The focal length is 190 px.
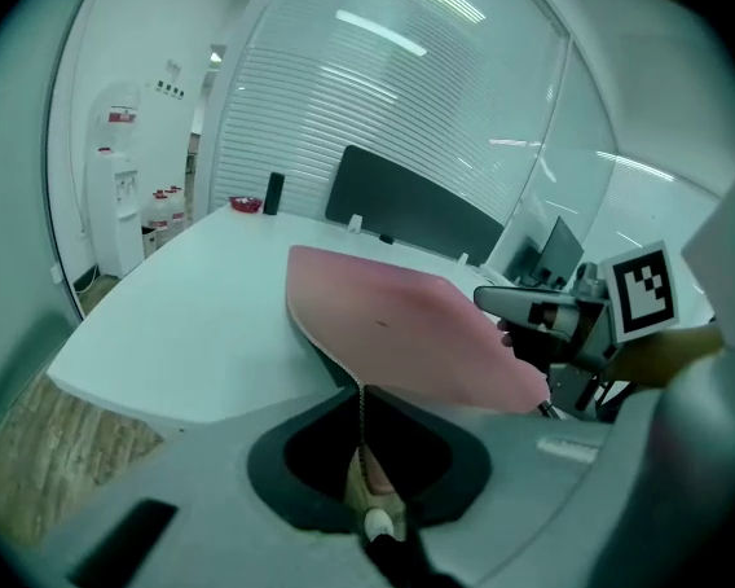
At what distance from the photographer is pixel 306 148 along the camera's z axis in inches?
18.41

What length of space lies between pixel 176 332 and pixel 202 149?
573mm

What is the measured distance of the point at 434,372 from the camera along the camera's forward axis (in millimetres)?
209

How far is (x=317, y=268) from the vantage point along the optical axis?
0.322 m

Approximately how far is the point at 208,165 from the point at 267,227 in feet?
0.992

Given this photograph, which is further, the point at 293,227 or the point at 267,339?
the point at 293,227

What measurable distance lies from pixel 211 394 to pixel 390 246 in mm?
606

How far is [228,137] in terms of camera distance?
37.9 cm

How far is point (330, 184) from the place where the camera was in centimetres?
54.7

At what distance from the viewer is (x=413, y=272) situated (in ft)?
1.574

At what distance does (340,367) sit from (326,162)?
1.890 ft

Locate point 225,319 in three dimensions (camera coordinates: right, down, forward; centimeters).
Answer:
(-14.7, 2.7, 17.2)

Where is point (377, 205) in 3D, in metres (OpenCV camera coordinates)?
(0.034, -0.287, 0.598)

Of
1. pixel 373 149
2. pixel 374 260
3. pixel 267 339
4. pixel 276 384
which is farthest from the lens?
pixel 373 149

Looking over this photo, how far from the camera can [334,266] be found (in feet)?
1.152

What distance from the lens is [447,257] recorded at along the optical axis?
0.802 m

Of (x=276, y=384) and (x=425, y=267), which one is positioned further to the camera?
(x=425, y=267)

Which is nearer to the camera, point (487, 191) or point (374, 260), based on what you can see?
point (374, 260)

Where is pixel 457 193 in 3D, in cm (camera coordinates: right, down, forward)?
(35.6, -39.2, 68.5)

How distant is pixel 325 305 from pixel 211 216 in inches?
14.71

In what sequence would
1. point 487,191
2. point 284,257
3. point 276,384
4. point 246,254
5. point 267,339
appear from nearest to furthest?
1. point 276,384
2. point 267,339
3. point 246,254
4. point 284,257
5. point 487,191

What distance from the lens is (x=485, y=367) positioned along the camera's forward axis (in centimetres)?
24.8

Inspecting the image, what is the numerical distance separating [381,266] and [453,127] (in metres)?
0.589
